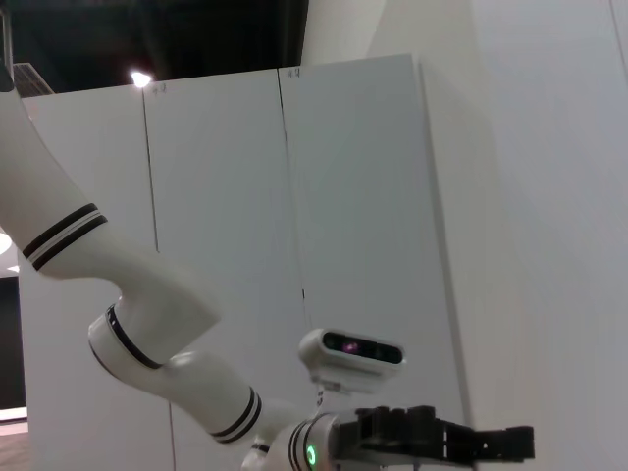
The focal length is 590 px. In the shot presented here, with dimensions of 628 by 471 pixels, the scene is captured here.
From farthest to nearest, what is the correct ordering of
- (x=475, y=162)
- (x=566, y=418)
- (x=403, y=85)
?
(x=403, y=85), (x=475, y=162), (x=566, y=418)

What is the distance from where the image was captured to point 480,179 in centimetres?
121.0

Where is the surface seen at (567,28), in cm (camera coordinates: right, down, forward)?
(34.6, -29.3, 84.2)

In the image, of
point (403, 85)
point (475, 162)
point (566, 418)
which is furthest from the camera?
point (403, 85)

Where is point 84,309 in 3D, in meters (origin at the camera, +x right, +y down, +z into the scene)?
(-0.570, 0.175, 1.447)

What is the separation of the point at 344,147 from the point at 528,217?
1.995 feet

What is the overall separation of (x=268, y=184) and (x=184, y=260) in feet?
0.932

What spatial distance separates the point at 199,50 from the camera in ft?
13.340

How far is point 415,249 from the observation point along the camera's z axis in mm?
1481

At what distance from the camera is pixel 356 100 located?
151.9 cm

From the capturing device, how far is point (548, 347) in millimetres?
997

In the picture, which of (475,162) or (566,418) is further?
(475,162)

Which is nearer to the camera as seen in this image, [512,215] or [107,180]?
[512,215]

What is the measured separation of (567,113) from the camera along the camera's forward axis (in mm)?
866

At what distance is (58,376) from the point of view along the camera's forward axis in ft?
4.714

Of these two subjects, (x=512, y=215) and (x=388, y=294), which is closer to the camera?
(x=512, y=215)

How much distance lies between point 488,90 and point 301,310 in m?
0.687

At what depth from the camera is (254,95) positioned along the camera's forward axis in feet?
5.024

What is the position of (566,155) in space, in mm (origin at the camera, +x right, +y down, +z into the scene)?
(362, -121, 881)

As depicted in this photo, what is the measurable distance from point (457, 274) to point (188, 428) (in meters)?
0.750

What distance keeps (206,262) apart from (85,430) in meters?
0.484

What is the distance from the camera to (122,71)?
4.385 metres

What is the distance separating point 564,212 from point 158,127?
103.7cm
